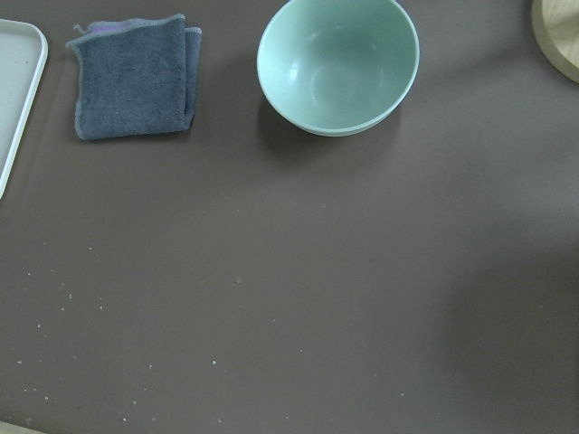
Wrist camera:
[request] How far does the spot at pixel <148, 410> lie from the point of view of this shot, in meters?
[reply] 0.380 m from the camera.
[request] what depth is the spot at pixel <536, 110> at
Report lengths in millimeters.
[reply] The depth is 346 mm.
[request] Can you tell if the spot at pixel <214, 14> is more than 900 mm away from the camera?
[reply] No
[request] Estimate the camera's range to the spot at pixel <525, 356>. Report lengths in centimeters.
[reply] Its depth is about 32.5 cm.
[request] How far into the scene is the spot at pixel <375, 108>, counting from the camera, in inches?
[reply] Estimated at 14.5 in.
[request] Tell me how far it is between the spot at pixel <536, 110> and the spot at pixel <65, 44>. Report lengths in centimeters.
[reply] approx 47.0 cm
